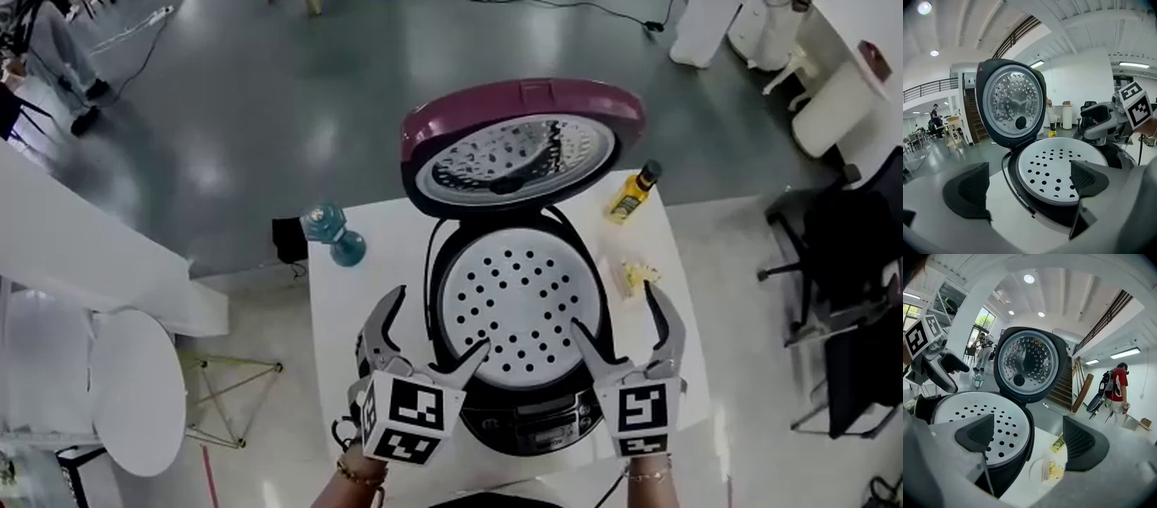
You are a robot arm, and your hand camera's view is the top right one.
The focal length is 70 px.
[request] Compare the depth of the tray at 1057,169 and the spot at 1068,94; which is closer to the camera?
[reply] The tray at 1057,169
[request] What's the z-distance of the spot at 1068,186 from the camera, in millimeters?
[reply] 134 mm
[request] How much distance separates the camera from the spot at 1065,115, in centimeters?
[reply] 213.1 cm
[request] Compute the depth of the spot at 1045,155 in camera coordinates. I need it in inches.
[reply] 10.1 in
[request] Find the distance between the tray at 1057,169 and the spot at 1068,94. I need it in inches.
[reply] 103.9 in
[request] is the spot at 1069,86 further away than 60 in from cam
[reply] Yes
